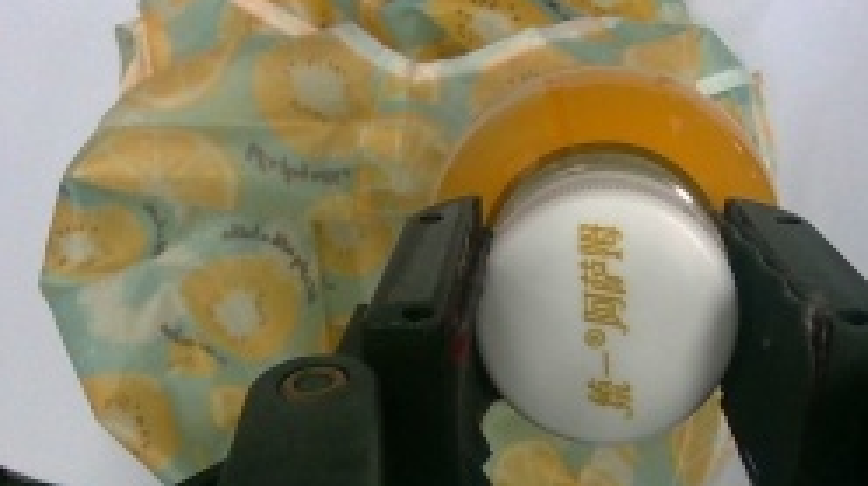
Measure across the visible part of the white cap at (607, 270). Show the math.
Actual size ~ 3.5 cm
Endpoints: (607, 159), (607, 438)
Size in pixels = 438 - 159 = 279 px
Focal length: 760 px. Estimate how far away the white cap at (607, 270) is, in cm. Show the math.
Distance = focal length * actual size / size in pixels = 760 * 3.5 / 279 = 9.5 cm
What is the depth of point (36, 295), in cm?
38.5
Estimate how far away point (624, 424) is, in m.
0.095
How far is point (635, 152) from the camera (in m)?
0.111
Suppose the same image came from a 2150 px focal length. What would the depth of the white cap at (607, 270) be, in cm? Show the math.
Distance = focal length * actual size / size in pixels = 2150 * 3.5 / 279 = 27.0 cm
